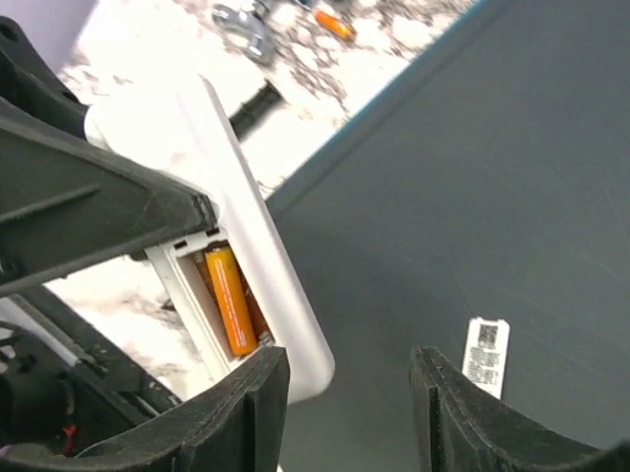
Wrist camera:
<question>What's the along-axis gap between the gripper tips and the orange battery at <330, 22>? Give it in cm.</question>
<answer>36.8 cm.</answer>
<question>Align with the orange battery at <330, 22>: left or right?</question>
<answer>Left.</answer>
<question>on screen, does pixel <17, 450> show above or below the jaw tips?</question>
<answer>Below.</answer>
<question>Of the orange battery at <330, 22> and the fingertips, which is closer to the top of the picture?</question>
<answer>The orange battery at <330, 22>.</answer>
